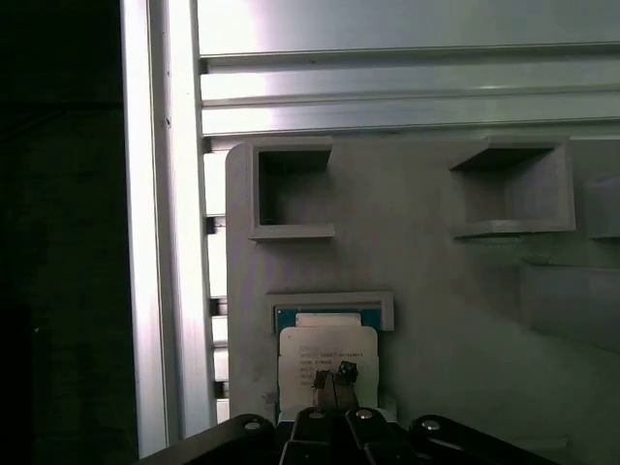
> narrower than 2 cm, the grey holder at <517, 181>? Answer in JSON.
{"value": false}
